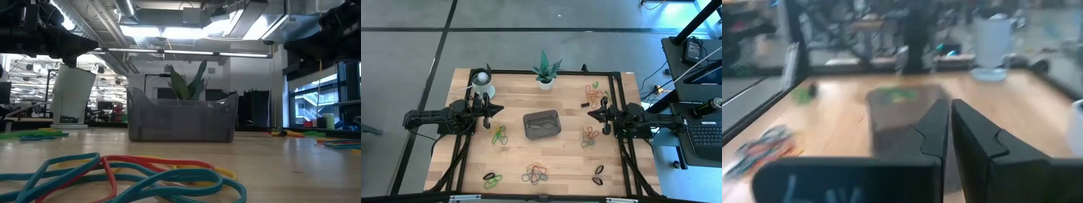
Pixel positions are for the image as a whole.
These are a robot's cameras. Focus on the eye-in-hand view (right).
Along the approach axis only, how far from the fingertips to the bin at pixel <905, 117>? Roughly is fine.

About 0.30 meters.

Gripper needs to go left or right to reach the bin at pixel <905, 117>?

Easy: left.

